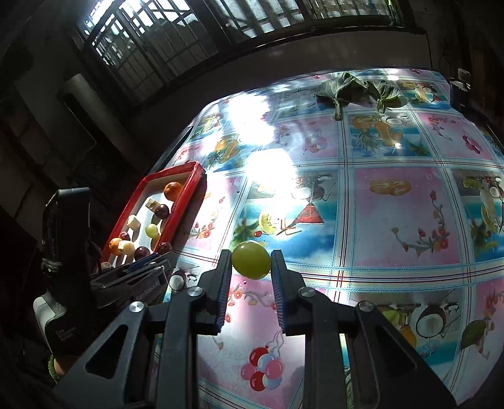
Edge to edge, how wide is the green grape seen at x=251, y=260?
23 mm
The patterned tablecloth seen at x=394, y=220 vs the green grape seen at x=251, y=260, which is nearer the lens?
The green grape
